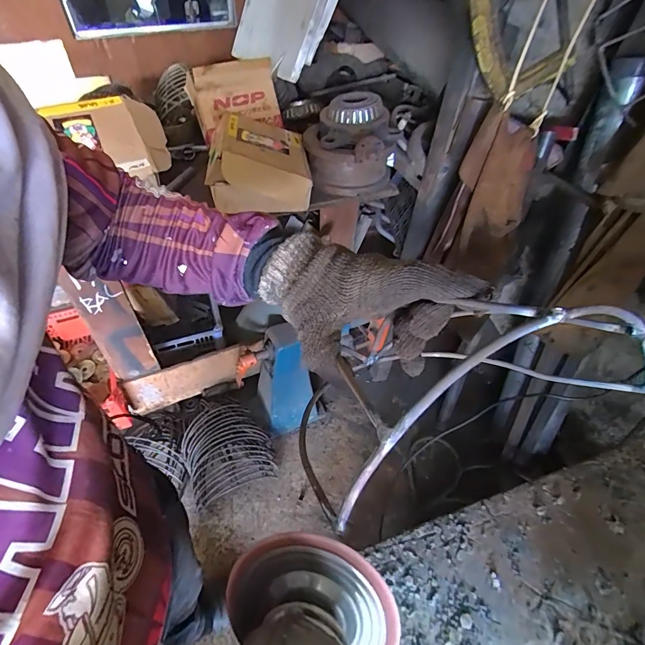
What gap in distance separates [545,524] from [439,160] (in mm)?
713

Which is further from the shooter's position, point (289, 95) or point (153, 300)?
point (153, 300)

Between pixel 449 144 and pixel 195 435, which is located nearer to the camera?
pixel 449 144

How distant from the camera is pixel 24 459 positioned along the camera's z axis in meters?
0.197

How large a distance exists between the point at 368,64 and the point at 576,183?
84.9 centimetres

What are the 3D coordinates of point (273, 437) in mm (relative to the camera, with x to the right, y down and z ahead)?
(-175, 379, 1263)

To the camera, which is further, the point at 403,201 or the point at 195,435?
the point at 403,201

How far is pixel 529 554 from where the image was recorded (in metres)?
0.321

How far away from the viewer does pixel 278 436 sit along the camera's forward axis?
1.282m

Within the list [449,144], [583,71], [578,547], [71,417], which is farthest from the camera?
[583,71]

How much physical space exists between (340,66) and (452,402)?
122.7 centimetres

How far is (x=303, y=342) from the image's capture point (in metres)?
0.284

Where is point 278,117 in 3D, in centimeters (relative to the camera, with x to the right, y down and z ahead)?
(-12.8, -56.7, 99.8)

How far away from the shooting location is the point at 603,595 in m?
0.311

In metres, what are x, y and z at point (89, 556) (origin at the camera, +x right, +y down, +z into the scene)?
(-0.133, 0.132, 0.207)

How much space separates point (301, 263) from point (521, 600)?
11.91 inches

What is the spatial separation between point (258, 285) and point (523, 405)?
1083mm

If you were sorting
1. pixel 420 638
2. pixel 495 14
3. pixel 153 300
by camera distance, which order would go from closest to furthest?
pixel 420 638 < pixel 495 14 < pixel 153 300

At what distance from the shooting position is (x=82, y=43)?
1.259 meters

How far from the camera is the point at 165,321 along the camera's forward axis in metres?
1.324

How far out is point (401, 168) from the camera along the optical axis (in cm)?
98.0

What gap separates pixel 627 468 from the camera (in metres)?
0.376

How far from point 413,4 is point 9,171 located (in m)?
1.520
